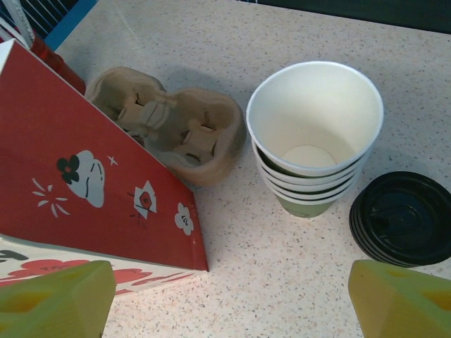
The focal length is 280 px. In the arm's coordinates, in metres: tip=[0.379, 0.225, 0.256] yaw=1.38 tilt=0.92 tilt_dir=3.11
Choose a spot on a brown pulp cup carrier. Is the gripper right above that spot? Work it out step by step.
Brown pulp cup carrier: at (192, 128)
Spot straight below the gripper: (275, 294)
Gap right in the image ≈ -0.088 m
Gap up in the image ≈ 0.197 m
Image right, in the arm's axes = (cos(yaw), sin(yaw)) = (cos(1.38), sin(1.38)) = (0.190, 0.982)
Image up, in the arm's axes = (-sin(yaw), cos(yaw)) = (-0.982, 0.190)
Move = gap right · image right + gap up · image up = -0.088 · (0.190, 0.982) + 0.197 · (-0.982, 0.190) = (-0.210, -0.049) m
Target = tip + move = (0.379, 0.225) + (-0.210, -0.049) = (0.169, 0.176) m
Length of the move = √((-0.210)² + (-0.049)²) = 0.216 m
Lined up (within 0.02 m)? 0.216 ≥ 0.02, so no
